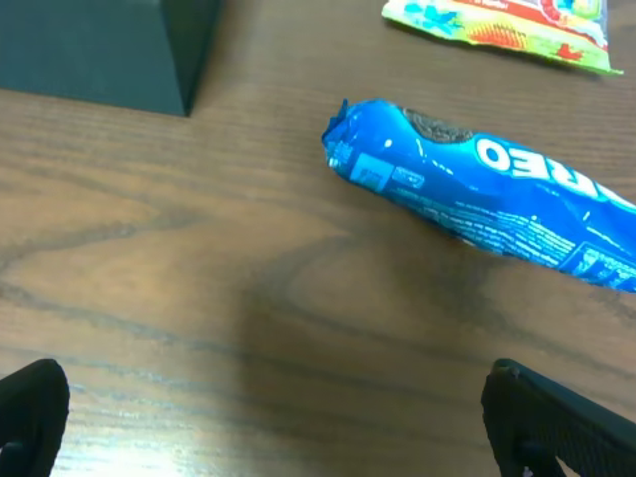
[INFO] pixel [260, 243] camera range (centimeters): 21.6
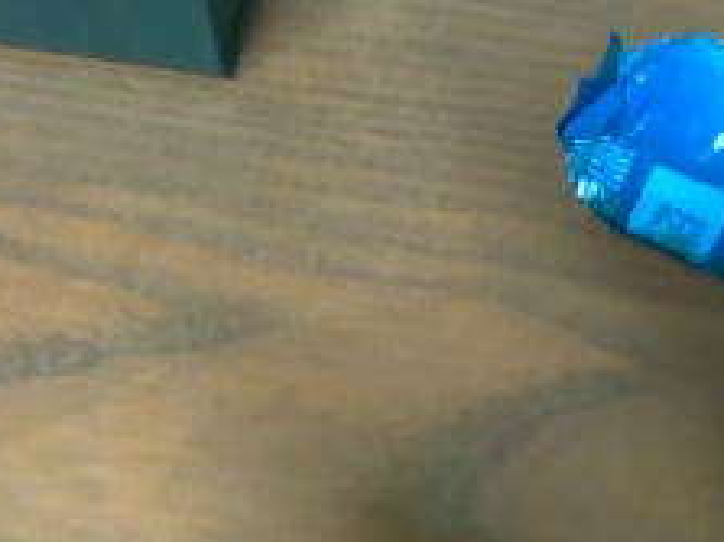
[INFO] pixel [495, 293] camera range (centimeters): 22.6
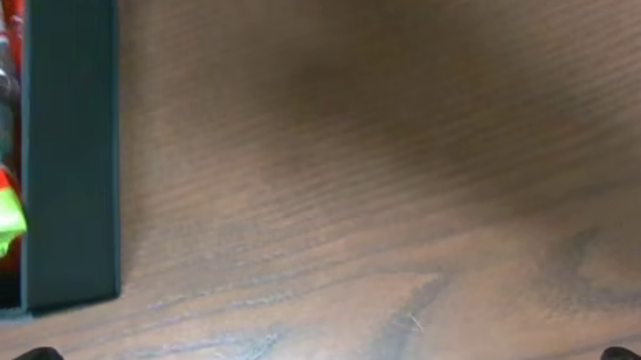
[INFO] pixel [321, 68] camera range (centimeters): 27.2
